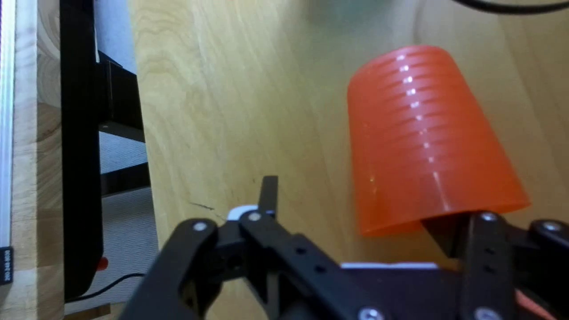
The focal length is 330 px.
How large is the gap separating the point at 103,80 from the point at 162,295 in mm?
491

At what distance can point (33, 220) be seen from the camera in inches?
13.58

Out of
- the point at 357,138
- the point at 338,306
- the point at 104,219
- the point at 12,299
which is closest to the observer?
the point at 338,306

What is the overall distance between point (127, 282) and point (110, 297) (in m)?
0.091

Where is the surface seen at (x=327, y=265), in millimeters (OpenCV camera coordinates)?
(11, 28, 88)

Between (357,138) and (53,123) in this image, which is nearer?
(357,138)

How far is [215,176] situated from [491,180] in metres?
0.179

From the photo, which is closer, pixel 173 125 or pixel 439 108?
pixel 439 108

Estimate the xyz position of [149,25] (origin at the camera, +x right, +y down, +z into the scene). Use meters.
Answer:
(-0.121, -0.120, 0.287)

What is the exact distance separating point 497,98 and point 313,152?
0.372ft

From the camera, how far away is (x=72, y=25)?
1.446 feet

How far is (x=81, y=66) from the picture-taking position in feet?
1.449

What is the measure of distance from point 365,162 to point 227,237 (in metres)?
0.072

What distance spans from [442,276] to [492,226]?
1.47 inches

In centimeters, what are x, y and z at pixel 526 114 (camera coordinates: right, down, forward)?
(13.4, -2.6, 18.3)

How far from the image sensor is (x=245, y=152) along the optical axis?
24.0cm

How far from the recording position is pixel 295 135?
0.228m

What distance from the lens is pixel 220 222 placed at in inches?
9.41

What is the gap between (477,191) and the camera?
4.78 inches

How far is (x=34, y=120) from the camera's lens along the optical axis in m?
0.366

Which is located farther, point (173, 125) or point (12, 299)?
point (12, 299)

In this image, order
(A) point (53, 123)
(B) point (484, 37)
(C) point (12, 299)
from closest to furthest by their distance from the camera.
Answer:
(B) point (484, 37) → (C) point (12, 299) → (A) point (53, 123)

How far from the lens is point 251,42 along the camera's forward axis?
0.250m
